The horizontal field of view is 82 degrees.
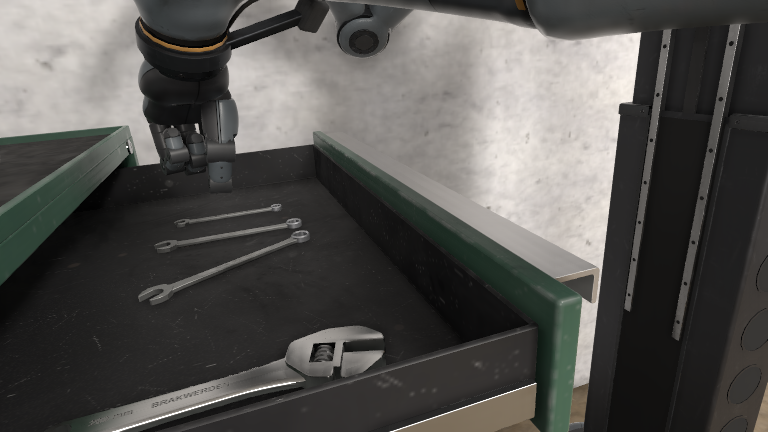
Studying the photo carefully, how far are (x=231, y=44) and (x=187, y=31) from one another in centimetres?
4.1

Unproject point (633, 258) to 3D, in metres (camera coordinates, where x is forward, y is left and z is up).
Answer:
(0.669, -0.375, -0.064)

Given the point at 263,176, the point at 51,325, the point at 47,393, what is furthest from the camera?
the point at 263,176

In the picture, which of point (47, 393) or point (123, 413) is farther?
point (47, 393)

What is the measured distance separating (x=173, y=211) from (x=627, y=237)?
0.682 m

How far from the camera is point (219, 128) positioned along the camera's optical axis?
0.377 meters

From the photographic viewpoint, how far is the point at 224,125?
0.379 metres

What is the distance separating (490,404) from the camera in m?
0.234

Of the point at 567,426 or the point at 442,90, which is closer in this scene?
the point at 567,426

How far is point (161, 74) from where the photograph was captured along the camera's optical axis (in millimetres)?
328

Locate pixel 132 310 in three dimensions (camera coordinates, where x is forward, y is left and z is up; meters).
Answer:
(0.393, 0.222, -0.083)

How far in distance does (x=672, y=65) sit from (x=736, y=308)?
0.313 metres

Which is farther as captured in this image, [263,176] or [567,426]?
[263,176]

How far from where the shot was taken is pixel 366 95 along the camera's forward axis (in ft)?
3.022

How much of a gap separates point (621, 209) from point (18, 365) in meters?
0.733

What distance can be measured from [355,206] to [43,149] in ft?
1.381

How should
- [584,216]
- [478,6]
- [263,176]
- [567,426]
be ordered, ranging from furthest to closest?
[584,216] → [263,176] → [567,426] → [478,6]

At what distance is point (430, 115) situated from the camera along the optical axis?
983mm

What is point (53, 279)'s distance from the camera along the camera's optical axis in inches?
18.20

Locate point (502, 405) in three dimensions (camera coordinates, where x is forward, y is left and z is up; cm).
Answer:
(23.8, -6.3, -10.1)

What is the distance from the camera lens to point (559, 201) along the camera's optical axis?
118.2 cm

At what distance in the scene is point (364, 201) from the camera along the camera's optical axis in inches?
20.29

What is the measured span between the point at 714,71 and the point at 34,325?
74.9 cm
